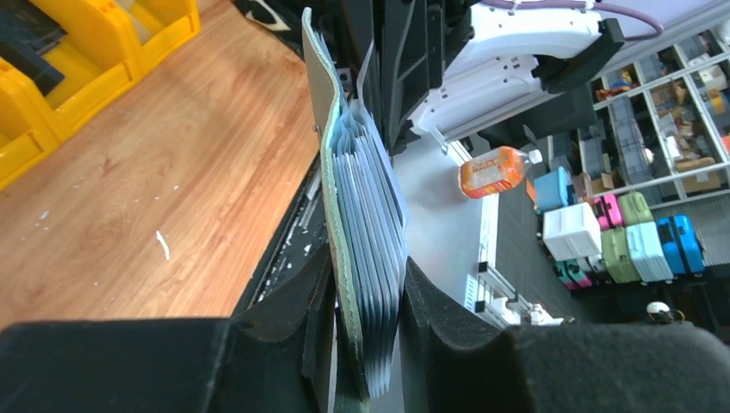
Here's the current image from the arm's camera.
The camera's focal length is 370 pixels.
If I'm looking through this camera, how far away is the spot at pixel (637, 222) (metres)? 3.93 m
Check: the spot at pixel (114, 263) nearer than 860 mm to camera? yes
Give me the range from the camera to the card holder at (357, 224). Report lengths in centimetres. 11 cm
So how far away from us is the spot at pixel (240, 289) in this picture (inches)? 18 in
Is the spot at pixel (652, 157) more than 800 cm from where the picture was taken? no
